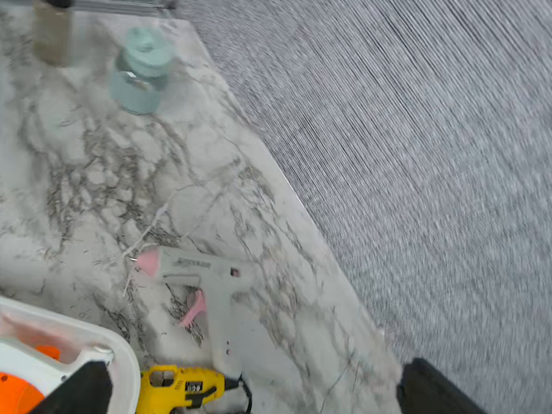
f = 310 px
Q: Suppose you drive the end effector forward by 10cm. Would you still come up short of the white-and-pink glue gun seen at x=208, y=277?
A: yes
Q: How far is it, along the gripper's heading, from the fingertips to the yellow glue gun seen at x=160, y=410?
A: 13.9cm
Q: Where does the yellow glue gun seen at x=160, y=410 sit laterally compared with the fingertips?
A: left: 10.3cm
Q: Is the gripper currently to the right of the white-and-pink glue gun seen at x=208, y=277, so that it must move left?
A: yes
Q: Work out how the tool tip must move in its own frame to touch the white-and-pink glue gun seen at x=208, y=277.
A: left: 6.6cm / down: 17.1cm / forward: 26.0cm
